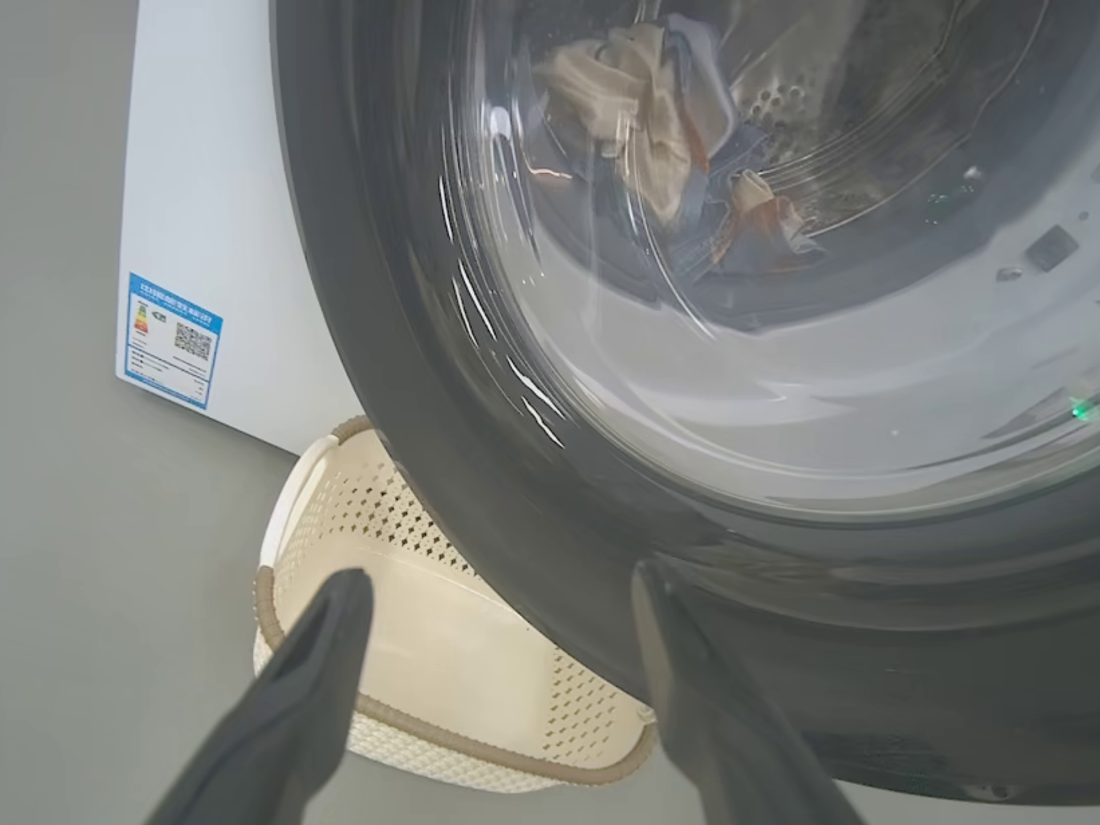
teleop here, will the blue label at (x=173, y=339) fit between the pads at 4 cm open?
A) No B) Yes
A) No
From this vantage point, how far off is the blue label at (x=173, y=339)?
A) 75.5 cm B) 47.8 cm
B) 47.8 cm
